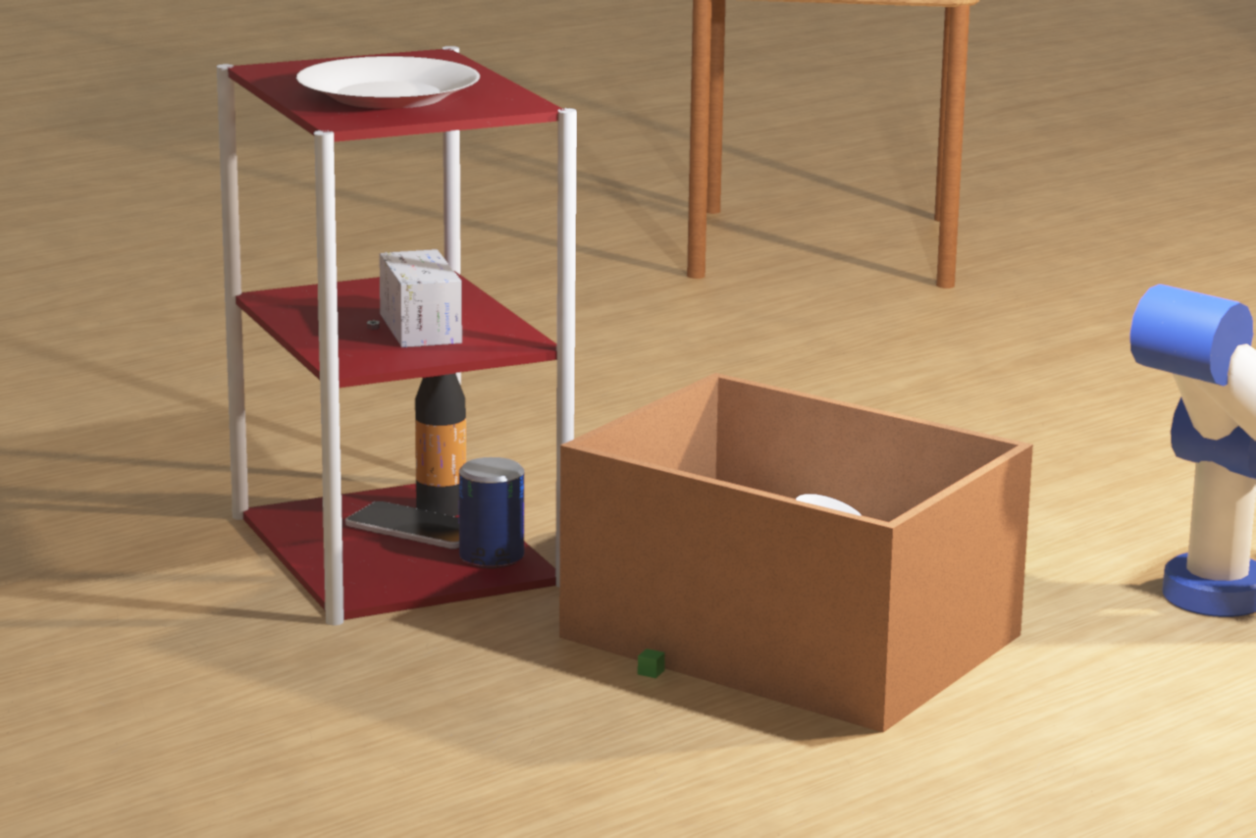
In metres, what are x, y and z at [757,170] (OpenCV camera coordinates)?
(0.226, -0.435, 4.993)

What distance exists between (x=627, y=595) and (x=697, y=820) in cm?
38.4

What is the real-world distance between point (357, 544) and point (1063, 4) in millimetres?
3585

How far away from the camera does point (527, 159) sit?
16.549ft

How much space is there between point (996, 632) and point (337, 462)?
724mm

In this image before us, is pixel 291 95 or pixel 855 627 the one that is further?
pixel 291 95

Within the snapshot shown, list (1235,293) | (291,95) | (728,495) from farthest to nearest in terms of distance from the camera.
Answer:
1. (1235,293)
2. (291,95)
3. (728,495)

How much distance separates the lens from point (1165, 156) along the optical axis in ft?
16.818

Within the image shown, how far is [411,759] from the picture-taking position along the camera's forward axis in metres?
2.790

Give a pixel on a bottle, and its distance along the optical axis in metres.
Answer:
(440, 443), 3.341 metres

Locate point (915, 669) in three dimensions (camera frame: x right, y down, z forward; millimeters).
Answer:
(292, 254, 2893)

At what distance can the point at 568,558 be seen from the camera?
303.5 cm

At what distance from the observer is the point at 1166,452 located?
3649 millimetres

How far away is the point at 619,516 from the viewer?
298.0 centimetres

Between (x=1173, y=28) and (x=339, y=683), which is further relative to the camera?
(x=1173, y=28)

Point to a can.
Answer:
(491, 512)

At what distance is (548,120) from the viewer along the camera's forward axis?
3.026m

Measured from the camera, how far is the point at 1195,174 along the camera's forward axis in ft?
16.431

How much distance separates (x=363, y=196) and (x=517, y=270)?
506 millimetres
